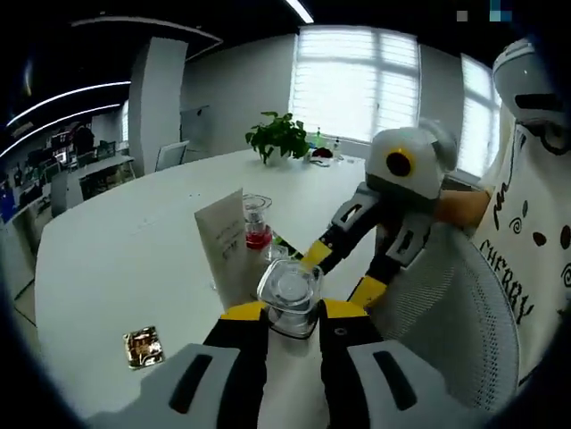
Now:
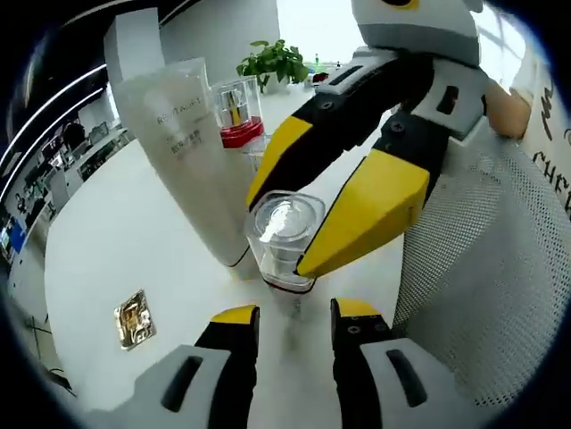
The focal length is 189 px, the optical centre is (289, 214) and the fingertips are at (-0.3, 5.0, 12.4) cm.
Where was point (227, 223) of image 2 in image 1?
[241, 298]
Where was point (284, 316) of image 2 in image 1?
[286, 352]
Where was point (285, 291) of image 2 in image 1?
[288, 336]
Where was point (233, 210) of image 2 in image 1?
[247, 289]
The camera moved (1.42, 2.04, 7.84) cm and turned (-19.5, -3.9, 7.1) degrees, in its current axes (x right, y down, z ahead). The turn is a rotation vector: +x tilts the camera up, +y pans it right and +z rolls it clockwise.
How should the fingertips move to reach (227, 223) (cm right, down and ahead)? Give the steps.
Match in image 1: (241, 298)
Lens distortion: small
With the camera's turn undone = (241, 298) rotated by (19.5, 3.9, -7.1) degrees = (264, 232)
Disparity in x = 264 - 227 = 37 px
Pixels from centre = 264 - 289 = -25 px
Depth = (focal length * move right - pixels from centre * move ahead) / disparity = (189 * 1.42 - (-25) * 7.84) / 37 = (268.38 - (-196)) / 37 = 464.38 / 37 = 12.6 cm
Right of the camera: about -4.3 cm
Down from the camera: about 0.7 cm
From the fingertips = (right, down, depth) - fingertips = (-4.3, 0.7, 12.6) - (-0.3, 5.0, 12.4) = (-4.0, -4.3, 0.2) cm
Between the fingers? no
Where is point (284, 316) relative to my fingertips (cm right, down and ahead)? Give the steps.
Match in image 1: (286, 352)
Lens distortion: too large to triangulate
Estimated depth: about 15.2 cm
Right of the camera: about -0.5 cm
Down from the camera: about 9.2 cm
From the fingertips = (right, down, depth) - fingertips = (-0.5, 9.2, 15.2) - (-0.3, 5.0, 12.4) = (-0.2, 4.2, 2.8) cm
Between the fingers? no
